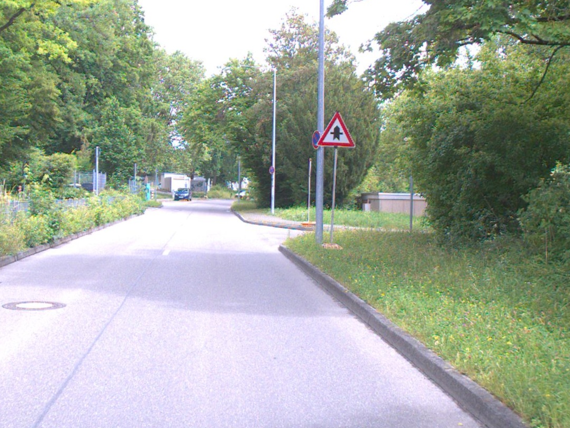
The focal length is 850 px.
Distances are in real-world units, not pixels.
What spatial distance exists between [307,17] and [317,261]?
4596 centimetres

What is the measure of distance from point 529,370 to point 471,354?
2.97 ft

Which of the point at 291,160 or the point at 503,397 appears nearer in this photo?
the point at 503,397

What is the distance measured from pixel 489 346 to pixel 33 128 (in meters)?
38.0

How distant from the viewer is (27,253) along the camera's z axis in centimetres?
1694

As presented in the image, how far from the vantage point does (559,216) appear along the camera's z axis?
1270cm

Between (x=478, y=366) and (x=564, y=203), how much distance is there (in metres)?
7.02

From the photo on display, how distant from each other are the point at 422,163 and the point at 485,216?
10.4 feet

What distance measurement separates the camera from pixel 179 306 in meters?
10.7

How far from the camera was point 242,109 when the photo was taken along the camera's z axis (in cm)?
6084

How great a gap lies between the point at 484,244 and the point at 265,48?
43.0m

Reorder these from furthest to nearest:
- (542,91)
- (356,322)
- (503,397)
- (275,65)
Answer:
(275,65) > (542,91) > (356,322) > (503,397)

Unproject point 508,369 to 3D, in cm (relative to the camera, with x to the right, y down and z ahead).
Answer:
(161, 107, 637)

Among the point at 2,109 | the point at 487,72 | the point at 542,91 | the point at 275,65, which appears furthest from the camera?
the point at 275,65

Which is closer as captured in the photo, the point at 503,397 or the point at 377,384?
the point at 503,397

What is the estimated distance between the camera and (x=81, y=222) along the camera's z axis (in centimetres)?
2473

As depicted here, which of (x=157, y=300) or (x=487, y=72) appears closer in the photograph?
(x=157, y=300)

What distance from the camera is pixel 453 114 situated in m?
19.7

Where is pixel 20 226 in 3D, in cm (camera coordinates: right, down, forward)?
(-555, 26, 1766)

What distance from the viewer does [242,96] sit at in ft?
203

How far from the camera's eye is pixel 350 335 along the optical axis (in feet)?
29.9

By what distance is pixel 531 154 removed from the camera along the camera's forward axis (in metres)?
17.2

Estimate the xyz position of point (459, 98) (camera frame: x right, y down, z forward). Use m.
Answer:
(3.93, -2.49, 19.65)
